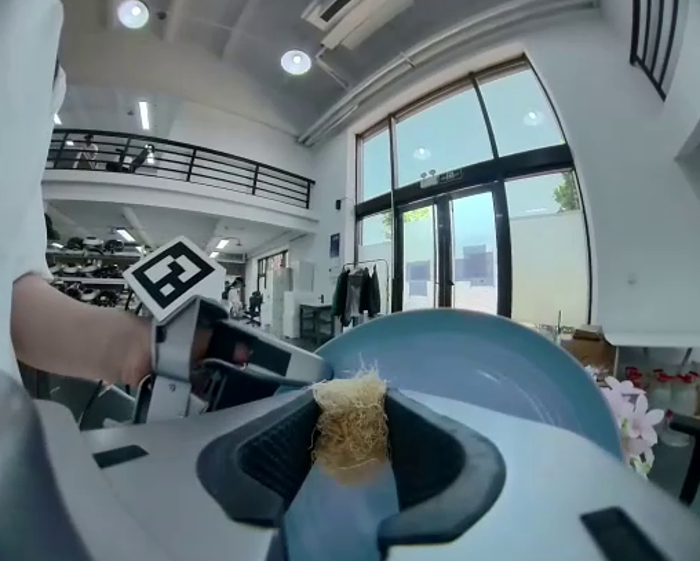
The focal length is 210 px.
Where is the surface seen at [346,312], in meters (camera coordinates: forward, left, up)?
(3.369, 0.058, -0.520)

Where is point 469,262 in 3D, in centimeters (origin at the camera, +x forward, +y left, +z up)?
(243.3, -152.0, 23.5)

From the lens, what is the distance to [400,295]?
3174mm

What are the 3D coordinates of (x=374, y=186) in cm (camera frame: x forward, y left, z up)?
(368.7, -44.8, 175.5)

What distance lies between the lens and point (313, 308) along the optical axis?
13.165ft

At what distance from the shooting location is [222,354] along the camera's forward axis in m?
0.14

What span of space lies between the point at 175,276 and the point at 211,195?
13.441 ft

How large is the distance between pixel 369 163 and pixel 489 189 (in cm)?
238.2

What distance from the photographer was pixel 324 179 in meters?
4.33

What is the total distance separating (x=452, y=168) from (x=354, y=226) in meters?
2.00

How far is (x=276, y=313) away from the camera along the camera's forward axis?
4.58 m

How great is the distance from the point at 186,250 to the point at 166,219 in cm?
496.5

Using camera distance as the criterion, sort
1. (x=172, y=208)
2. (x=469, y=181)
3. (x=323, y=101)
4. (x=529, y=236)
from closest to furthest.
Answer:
(x=529, y=236) → (x=469, y=181) → (x=172, y=208) → (x=323, y=101)

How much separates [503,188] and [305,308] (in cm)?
386.0

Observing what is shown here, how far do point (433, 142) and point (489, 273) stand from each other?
7.230 feet

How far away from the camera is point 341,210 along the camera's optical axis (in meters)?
3.88

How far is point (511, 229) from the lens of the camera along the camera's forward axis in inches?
81.03

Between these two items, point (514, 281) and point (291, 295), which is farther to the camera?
point (291, 295)

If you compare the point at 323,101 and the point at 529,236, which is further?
the point at 323,101

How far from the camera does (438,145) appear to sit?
2.74 m

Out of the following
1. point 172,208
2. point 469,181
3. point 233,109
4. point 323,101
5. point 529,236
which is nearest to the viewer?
point 529,236

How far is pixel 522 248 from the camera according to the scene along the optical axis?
6.426ft

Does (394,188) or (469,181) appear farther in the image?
(394,188)
